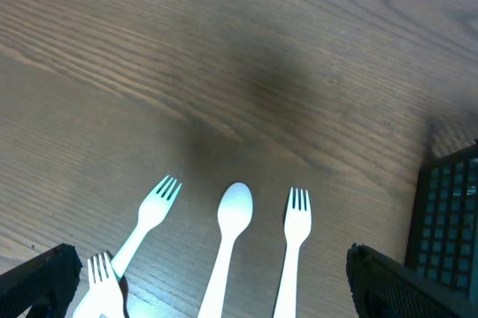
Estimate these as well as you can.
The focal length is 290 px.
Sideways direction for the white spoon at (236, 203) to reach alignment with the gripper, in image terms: left.
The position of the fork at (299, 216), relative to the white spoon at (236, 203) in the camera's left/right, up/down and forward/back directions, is 6 cm to the right, 1 cm down and 0 cm back.
